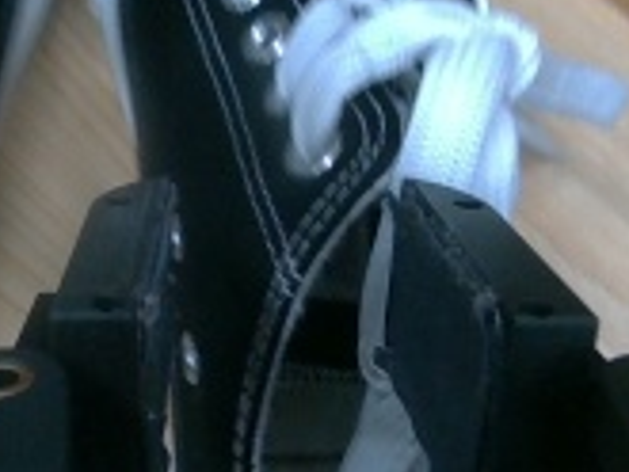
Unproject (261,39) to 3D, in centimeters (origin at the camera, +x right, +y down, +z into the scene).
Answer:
(-1.0, -3.6, 15.2)

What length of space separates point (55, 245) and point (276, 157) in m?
0.076

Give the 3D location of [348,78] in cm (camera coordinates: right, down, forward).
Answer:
(0.5, -2.6, 13.5)

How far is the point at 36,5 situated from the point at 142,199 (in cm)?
11.6

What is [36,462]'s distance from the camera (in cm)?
6.0

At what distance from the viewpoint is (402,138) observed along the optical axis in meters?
0.127

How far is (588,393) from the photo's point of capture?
7.7 centimetres

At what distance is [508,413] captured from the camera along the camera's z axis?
7.8cm

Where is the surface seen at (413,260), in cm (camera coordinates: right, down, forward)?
(1.1, 0.3, 9.7)

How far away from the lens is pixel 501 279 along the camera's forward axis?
0.083 metres

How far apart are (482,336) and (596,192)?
155 mm

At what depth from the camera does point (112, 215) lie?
9.3cm

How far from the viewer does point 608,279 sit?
214mm

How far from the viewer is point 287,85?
142 mm

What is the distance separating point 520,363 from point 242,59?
0.091 metres

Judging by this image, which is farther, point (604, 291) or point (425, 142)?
point (604, 291)

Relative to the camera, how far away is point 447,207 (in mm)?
99

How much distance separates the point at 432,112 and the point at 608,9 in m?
0.140
